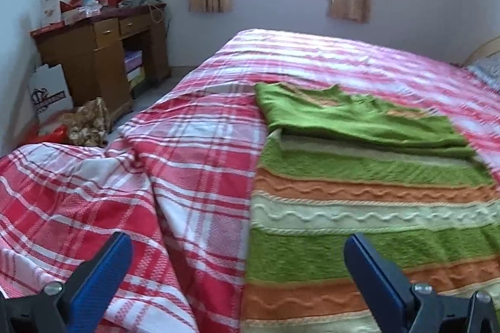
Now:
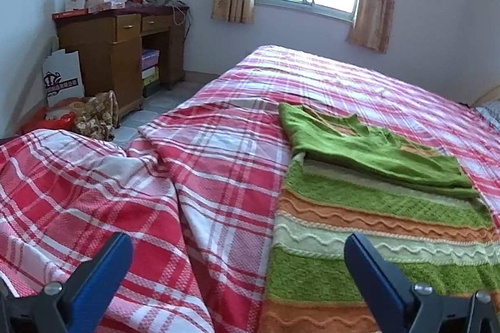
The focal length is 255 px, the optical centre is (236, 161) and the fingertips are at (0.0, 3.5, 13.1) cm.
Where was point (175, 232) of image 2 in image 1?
[151, 224]
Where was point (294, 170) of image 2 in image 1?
[270, 147]
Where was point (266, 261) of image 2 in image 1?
[245, 244]
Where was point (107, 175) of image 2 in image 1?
[85, 178]
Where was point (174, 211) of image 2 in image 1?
[149, 204]
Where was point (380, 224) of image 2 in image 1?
[367, 193]
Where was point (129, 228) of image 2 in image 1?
[107, 226]
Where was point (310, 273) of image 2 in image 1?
[293, 252]
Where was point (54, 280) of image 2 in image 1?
[45, 283]
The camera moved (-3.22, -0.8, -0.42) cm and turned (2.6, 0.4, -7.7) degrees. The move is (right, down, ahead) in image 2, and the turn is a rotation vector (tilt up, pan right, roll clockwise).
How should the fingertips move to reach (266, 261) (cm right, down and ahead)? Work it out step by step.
Same point in image 1: (245, 244)
Lens distortion: small
Corrected for the turn = (245, 244) rotated by (-2.6, -0.4, 7.7) degrees = (231, 257)
Parallax in x = 231 − 266 = -35 px
Pixels from centre = 231 − 236 = -5 px
Depth = (focal length × move right − pixels from centre × move ahead) / parallax = (255 × (-3.22) − (-5) × (-0.42)) / (-35) = (-821.1 − 2.1) / (-35) = -823.2 / (-35) = 23.5 cm
Right of the camera ≈ 3.0 cm
Down from the camera ≈ 9.8 cm
From the fingertips = (right, down, depth) − fingertips = (3.0, 9.8, 23.5) − (0.0, 3.5, 13.1) = (3.0, 6.3, 10.4) cm
If I closed now, would that point be between the fingertips? no
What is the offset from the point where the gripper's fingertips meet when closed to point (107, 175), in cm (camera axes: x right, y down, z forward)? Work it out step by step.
Same point in image 1: (85, 178)
Lens distortion: too large to triangulate
Estimated depth ≈ 25.6 cm
Right of the camera ≈ -14.2 cm
Down from the camera ≈ 1.6 cm
From the fingertips = (right, down, depth) − fingertips = (-14.2, 1.6, 25.6) − (0.0, 3.5, 13.1) = (-14.2, -1.9, 12.5) cm
If I closed now, would that point be between the fingertips? no
